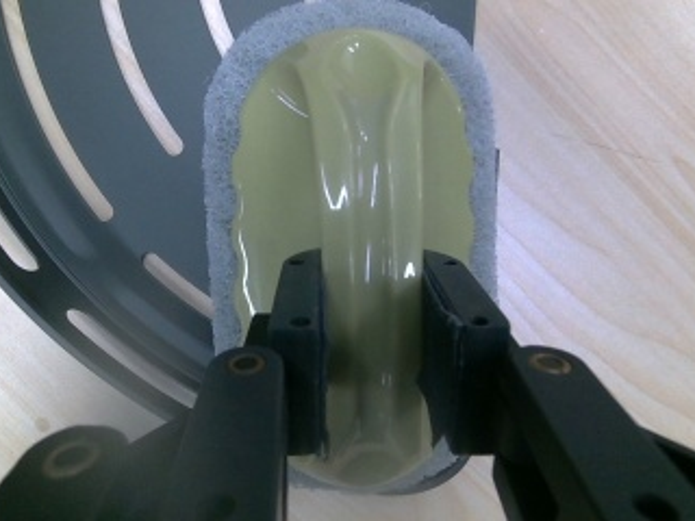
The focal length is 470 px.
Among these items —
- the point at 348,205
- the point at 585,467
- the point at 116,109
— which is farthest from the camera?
the point at 116,109

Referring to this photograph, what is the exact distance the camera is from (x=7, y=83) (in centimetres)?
18.6

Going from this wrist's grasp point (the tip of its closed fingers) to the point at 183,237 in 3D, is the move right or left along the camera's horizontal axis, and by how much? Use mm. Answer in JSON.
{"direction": "left", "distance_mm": 73}

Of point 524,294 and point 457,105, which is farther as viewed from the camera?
point 524,294

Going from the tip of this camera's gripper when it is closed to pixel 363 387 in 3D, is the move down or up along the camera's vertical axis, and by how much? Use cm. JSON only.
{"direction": "down", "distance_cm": 1.9}

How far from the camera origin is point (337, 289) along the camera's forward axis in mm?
94

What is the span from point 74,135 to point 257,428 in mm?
181

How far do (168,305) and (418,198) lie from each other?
0.139 metres

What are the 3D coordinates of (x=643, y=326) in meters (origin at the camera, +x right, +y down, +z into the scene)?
(0.127, 0.028, 0.207)

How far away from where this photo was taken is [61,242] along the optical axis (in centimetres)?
19.1

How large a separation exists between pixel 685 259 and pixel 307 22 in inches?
7.31

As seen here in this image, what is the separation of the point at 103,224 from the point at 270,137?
11.6 cm

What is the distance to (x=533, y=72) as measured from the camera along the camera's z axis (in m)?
0.195

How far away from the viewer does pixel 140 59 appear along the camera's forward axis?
188 mm

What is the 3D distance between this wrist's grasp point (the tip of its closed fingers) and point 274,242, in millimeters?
26

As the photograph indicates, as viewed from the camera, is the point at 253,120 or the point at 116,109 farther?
the point at 116,109

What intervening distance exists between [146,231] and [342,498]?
14.4 centimetres

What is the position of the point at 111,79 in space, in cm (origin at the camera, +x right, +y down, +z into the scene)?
(-9.6, -7.4, 18.8)

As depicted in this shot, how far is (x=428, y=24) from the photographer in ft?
0.412

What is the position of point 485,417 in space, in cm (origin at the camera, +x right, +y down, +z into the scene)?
(2.3, 2.7, 8.0)

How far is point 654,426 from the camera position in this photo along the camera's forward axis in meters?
0.212

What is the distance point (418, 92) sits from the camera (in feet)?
0.319

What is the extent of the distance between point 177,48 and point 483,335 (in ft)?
0.573

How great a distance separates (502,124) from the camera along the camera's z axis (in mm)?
197

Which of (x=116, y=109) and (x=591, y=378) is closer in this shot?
(x=591, y=378)

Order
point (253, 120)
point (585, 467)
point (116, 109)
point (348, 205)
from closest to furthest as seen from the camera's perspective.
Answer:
point (585, 467) < point (348, 205) < point (253, 120) < point (116, 109)

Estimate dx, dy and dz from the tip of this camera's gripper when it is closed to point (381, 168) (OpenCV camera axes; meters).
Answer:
(0.003, -0.025, -0.020)
